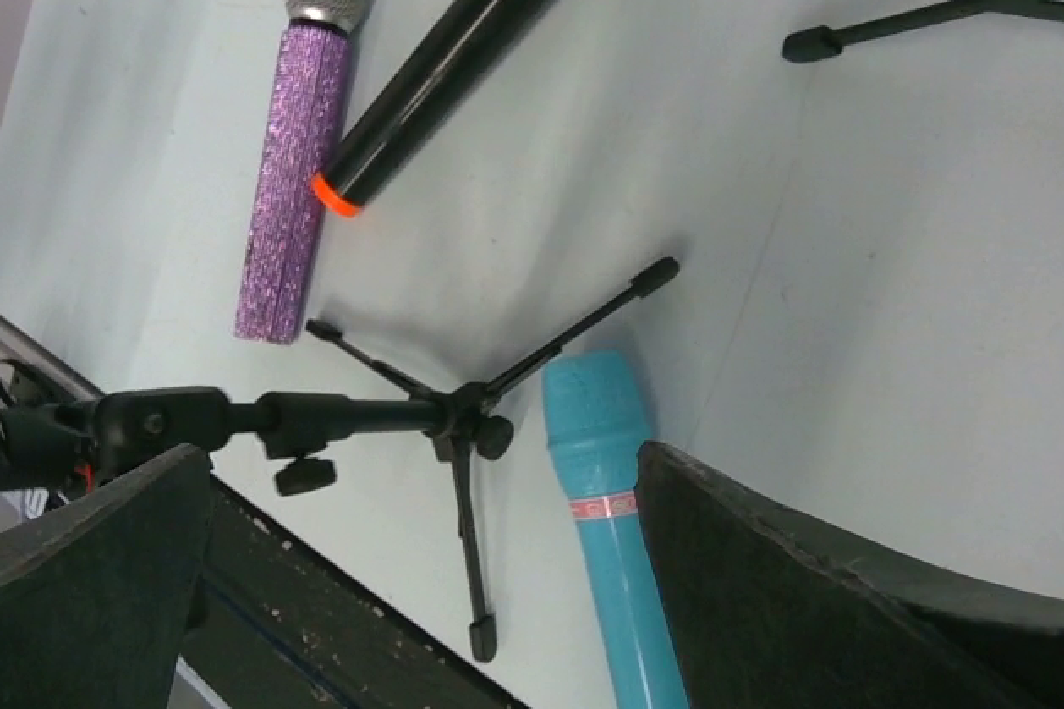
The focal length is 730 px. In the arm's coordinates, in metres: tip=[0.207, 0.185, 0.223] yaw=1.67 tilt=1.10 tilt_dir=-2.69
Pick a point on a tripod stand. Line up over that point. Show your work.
Tripod stand: pixel (447, 418)
Spot straight below the gripper: (691, 454)
Offset right in the picture: about -0.098 m
Offset up in the picture: about 0.016 m
Picture right, in the arm's axes = (cos(yaw), sin(yaw)) = (cos(1.67), sin(1.67)) = (-0.099, 0.995)
Picture up, in the arm's axes = (-sin(yaw), cos(yaw)) = (-0.995, -0.099)
Move = offset right * picture right + offset up * picture up = -0.098 * (-0.099, 0.995) + 0.016 * (-0.995, -0.099) = (-0.006, -0.099) m
Target = tip + move = (0.207, 0.185) + (-0.006, -0.099) = (0.201, 0.086) m
Distance to move = sqrt((-0.006)^2 + (-0.099)^2) = 0.099 m
Lined up to begin with (within 0.02 m)? 0.099 >= 0.02, so no
